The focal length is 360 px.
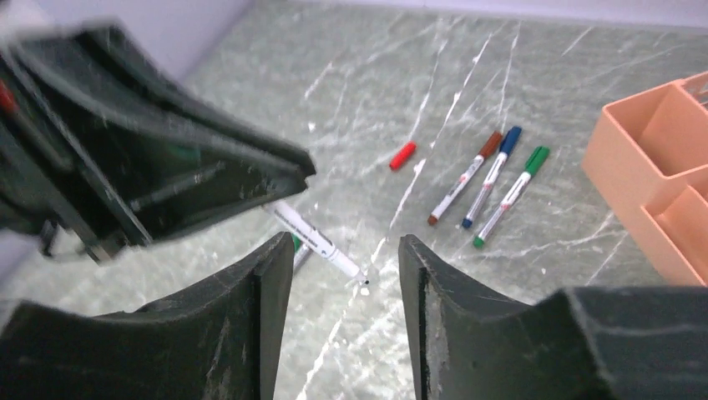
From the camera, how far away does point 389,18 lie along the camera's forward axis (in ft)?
2.001

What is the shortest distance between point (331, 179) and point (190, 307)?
399 millimetres

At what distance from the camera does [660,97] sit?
0.323 metres

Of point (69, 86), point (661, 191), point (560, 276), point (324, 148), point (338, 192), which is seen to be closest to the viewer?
point (69, 86)

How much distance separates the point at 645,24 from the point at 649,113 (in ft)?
0.694

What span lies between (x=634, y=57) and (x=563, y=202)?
0.229 m

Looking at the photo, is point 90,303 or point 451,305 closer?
point 451,305

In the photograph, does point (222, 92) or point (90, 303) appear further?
point (222, 92)

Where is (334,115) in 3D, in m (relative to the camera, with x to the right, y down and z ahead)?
(-0.038, -0.121, 0.528)

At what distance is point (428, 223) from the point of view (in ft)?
1.323

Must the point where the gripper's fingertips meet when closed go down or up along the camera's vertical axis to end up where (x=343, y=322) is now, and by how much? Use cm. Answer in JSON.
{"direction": "down", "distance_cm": 10.9}

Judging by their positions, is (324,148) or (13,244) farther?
(13,244)

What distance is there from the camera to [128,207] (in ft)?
0.548

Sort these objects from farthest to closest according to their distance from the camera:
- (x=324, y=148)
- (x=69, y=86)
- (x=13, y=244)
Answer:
(x=13, y=244) > (x=324, y=148) > (x=69, y=86)

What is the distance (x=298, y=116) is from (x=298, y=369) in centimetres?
35.1

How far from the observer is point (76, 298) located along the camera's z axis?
1.594 feet

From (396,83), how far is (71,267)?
1.774 ft

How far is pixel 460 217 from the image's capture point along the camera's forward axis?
1.304 ft

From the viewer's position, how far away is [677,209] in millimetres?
313

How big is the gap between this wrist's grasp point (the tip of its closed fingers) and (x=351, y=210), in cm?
29.0

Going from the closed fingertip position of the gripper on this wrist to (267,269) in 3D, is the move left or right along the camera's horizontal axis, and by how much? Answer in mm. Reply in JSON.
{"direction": "left", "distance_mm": 21}

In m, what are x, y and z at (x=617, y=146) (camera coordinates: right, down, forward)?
(0.227, -0.046, 0.316)

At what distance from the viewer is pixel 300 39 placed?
0.647 metres

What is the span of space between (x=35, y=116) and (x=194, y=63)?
2.105ft

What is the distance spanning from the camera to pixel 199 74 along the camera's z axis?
2.228 ft

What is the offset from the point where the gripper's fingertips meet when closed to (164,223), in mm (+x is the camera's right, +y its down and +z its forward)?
(-91, -6, 29)

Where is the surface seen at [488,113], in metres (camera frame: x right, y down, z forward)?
(0.161, -0.107, 0.458)
